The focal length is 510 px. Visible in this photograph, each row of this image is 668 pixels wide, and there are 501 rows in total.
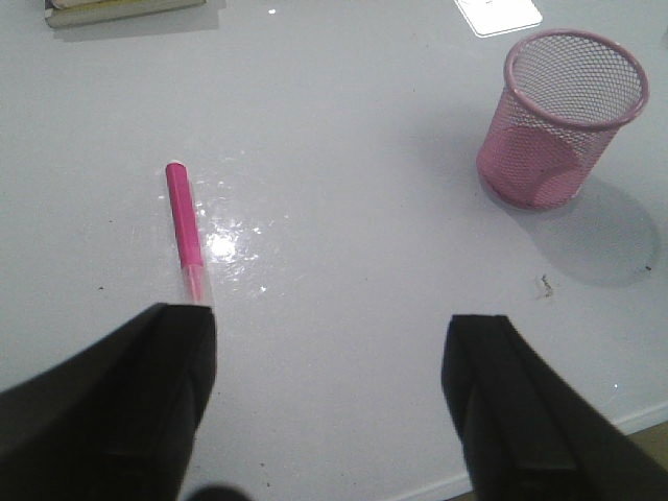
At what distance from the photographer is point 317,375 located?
33.3 centimetres

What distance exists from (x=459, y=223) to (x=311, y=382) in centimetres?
16.2

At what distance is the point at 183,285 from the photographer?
365 millimetres

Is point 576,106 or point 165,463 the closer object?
point 165,463

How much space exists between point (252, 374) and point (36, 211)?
0.217 meters

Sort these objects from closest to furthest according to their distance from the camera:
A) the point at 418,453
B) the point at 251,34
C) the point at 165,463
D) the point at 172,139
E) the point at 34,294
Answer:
the point at 165,463 → the point at 418,453 → the point at 34,294 → the point at 172,139 → the point at 251,34

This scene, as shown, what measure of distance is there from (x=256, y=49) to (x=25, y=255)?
0.267 metres

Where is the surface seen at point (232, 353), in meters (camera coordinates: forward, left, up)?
(0.340, 0.068, -0.083)

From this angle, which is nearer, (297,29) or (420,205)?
(420,205)

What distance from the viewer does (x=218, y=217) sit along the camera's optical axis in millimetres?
394

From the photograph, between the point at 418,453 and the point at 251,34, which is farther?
the point at 251,34

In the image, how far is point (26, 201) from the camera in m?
0.403

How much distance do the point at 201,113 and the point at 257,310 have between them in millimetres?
194

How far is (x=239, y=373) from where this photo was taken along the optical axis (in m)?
0.334

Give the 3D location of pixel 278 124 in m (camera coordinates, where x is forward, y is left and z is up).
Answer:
(0.441, 0.049, 0.088)

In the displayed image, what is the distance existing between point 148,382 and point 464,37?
482 mm

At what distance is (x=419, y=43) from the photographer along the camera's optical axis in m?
0.490

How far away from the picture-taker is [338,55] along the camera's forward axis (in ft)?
1.585

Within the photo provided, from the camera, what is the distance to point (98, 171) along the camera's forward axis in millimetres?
417

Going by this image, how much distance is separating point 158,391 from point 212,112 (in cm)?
39.3

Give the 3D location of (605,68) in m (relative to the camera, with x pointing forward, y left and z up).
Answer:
(0.348, -0.182, 0.107)

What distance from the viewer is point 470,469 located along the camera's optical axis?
9.4cm

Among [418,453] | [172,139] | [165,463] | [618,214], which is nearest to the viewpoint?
[165,463]
